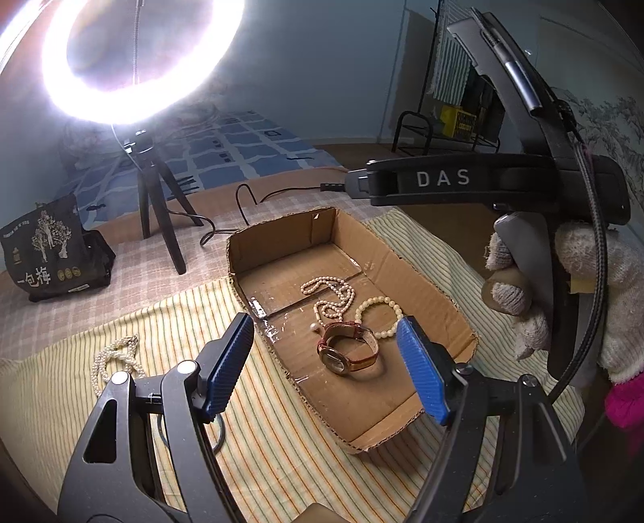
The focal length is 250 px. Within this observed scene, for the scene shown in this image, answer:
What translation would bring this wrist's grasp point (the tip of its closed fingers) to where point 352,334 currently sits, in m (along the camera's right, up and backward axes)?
(0.033, -0.052, -0.128)

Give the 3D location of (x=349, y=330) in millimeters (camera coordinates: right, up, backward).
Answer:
(29, -81, -256)

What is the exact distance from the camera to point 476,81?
4.718 feet

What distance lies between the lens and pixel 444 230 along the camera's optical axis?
1.11 metres

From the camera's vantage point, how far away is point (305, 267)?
333 mm

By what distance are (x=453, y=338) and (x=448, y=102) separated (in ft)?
6.76

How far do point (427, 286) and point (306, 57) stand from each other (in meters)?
1.70

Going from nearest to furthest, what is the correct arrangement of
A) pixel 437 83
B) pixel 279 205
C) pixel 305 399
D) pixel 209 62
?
pixel 305 399
pixel 209 62
pixel 279 205
pixel 437 83

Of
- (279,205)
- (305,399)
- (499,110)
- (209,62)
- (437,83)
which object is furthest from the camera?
(499,110)

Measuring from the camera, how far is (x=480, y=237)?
3.601ft

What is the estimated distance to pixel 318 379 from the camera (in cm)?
22.1

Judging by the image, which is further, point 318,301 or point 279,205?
point 279,205

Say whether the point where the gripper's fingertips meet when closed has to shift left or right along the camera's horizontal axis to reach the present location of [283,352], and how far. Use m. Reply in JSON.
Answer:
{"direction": "left", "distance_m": 0.040}

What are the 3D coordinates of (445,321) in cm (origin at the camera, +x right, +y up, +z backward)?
(13.6, -7.4, -24.4)

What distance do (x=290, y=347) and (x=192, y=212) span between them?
28.2 centimetres

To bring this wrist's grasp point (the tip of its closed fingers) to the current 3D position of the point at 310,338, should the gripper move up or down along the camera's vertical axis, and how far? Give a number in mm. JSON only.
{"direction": "down", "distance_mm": 57}

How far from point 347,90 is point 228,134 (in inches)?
46.77

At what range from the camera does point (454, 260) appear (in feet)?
1.23

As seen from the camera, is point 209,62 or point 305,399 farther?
point 209,62

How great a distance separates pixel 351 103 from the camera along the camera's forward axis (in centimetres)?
168.0

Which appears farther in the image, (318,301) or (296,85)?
(296,85)

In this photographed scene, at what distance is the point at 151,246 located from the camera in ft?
1.12

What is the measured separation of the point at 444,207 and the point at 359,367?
4.285ft

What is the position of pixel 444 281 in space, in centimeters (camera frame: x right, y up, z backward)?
(18.5, -4.1, -34.2)

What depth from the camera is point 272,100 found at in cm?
139.2

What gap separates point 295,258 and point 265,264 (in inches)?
1.70

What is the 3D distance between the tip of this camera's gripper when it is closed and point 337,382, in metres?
0.13
